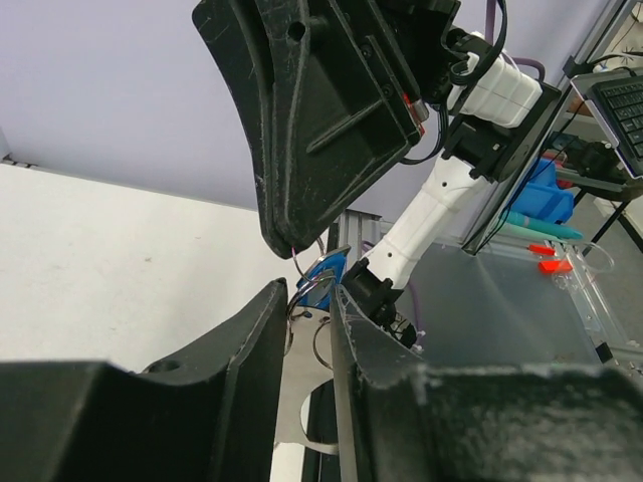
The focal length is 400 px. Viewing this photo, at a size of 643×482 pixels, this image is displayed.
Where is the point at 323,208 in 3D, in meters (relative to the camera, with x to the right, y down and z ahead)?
(0.001, -0.013, 0.139)

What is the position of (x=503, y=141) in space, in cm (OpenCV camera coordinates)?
(22.3, -12.6, 47.4)

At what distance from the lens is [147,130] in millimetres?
783

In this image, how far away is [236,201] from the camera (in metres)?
0.88

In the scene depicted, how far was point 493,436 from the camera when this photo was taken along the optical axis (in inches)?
1.19

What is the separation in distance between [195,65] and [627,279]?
2482 millimetres

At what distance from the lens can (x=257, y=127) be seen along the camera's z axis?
0.15m

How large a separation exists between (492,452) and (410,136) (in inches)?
6.23

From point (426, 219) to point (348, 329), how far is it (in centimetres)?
45.9

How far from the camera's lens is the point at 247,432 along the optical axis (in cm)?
6.5

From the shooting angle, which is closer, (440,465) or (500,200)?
(440,465)

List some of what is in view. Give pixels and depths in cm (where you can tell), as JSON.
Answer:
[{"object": "clear box", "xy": [588, 291]}, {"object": "blue bin", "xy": [548, 196], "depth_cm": 99.3}, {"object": "keyring", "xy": [291, 397]}]

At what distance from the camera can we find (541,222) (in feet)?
3.24

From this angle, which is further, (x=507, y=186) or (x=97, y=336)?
(x=507, y=186)

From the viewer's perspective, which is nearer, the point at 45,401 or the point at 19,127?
the point at 45,401

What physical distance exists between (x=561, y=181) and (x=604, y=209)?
1.29 m

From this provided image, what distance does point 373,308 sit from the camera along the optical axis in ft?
1.85

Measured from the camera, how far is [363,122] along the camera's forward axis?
0.550ft
